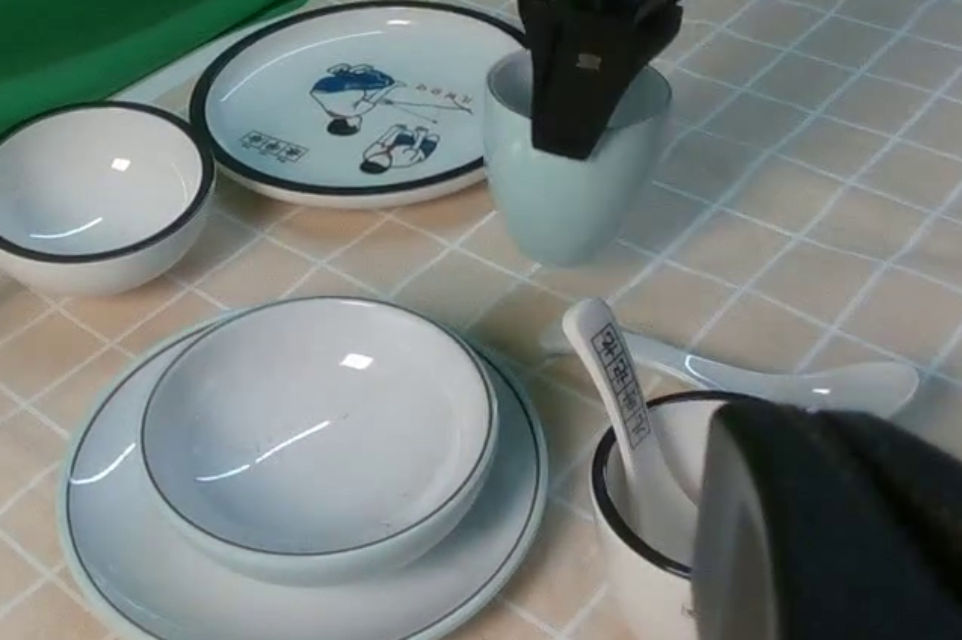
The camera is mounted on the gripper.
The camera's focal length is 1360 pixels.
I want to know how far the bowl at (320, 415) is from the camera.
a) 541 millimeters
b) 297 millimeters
a)
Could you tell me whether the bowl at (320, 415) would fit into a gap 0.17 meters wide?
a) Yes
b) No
a)
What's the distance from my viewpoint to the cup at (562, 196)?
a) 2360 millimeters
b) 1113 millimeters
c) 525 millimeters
c)
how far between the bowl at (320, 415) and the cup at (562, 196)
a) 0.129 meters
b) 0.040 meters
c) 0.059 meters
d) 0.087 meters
a)
